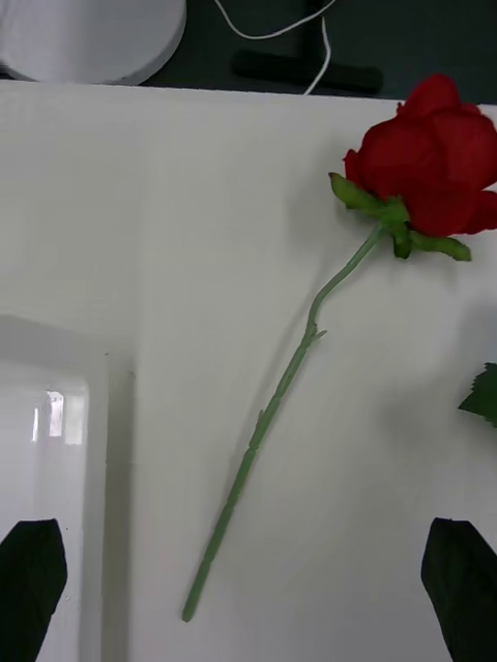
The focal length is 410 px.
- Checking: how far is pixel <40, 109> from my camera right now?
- 25.3 centimeters
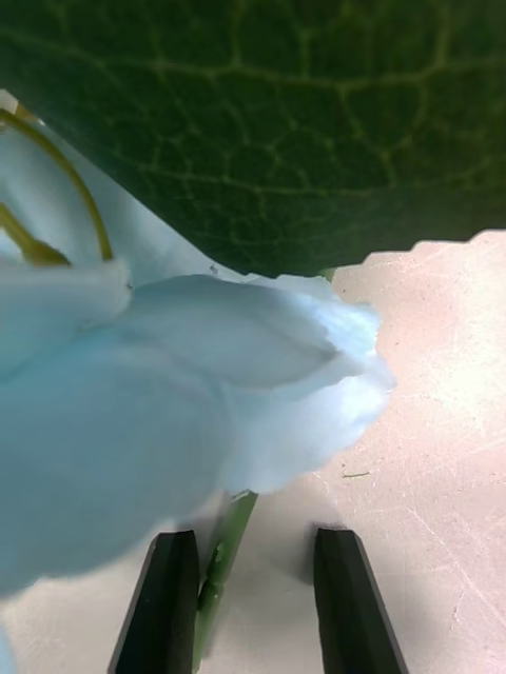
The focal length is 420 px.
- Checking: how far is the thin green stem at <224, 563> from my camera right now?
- 9.9 centimeters
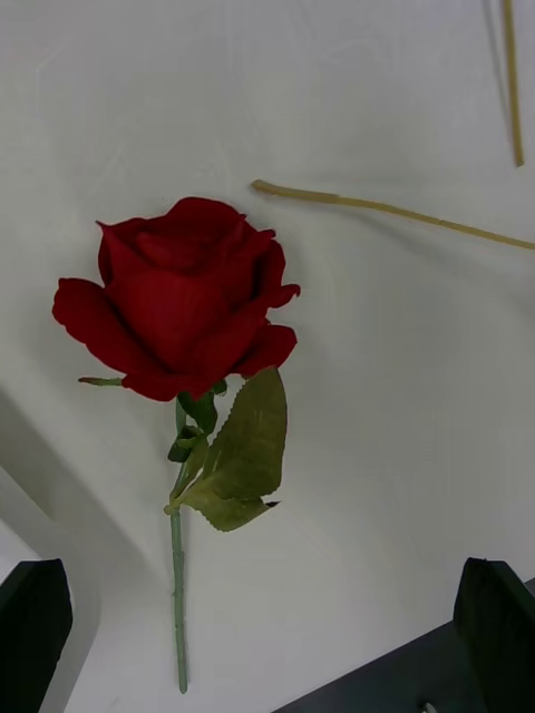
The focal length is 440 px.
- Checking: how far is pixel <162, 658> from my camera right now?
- 28.9 centimeters
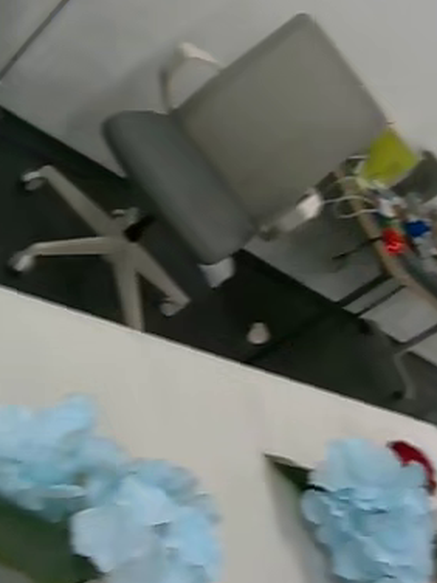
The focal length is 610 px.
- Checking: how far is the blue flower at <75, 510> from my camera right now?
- 29.8 centimeters
